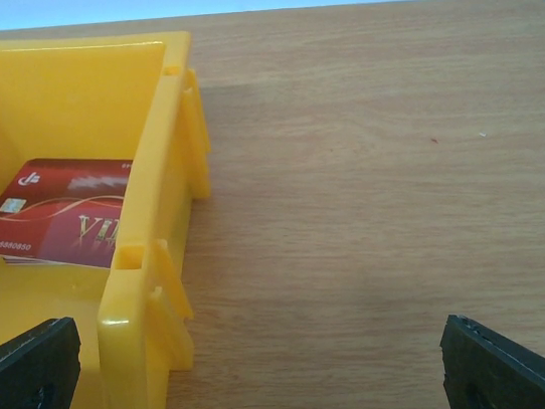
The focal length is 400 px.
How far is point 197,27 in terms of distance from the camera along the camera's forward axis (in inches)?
14.13

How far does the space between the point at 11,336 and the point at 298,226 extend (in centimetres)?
14.0

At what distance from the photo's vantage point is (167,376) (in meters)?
0.150

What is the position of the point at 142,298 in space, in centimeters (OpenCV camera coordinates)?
(-3.2, 2.3, 9.5)

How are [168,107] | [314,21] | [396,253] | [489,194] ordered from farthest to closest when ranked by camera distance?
[314,21] > [489,194] > [396,253] > [168,107]

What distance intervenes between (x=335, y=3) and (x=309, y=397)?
36.9 cm

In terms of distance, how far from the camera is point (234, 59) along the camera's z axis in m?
0.317

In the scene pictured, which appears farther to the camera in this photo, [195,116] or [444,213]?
[444,213]

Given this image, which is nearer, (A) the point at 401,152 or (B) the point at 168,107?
(B) the point at 168,107

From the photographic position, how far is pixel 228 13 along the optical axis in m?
0.375

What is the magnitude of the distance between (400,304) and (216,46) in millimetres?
261

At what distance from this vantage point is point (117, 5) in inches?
14.95

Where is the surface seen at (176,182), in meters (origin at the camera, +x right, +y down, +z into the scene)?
(-0.039, -0.009, 0.159)

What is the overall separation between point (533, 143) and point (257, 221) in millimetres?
172

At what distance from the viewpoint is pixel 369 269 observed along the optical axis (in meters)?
0.186

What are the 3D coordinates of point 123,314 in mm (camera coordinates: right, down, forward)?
(-35, 26, 91)

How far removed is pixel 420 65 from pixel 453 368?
26.4cm

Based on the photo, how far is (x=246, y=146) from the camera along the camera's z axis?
24.6cm

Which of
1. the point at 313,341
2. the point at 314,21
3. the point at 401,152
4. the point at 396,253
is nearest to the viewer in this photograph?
the point at 313,341

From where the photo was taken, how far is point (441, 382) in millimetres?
152

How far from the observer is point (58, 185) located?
0.636 feet

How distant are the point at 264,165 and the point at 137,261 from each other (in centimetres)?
14.0

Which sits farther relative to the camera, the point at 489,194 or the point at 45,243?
the point at 489,194
